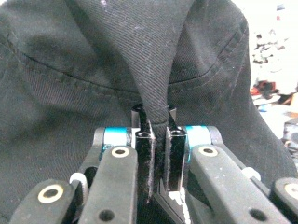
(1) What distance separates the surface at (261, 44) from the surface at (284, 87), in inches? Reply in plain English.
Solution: The real-world distance between the surface at (261, 44) and the surface at (284, 87) is approximately 29 in.
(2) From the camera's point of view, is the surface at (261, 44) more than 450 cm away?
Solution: no
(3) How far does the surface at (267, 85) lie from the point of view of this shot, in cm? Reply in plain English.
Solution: The distance between the lens and the surface at (267, 85) is 306 cm.
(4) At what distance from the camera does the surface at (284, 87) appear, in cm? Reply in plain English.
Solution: From the lens, the surface at (284, 87) is about 308 cm away.
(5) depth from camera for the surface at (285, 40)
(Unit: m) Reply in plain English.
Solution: The distance between the lens and the surface at (285, 40) is 2.91 m.
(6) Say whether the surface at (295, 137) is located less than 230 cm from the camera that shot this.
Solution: yes
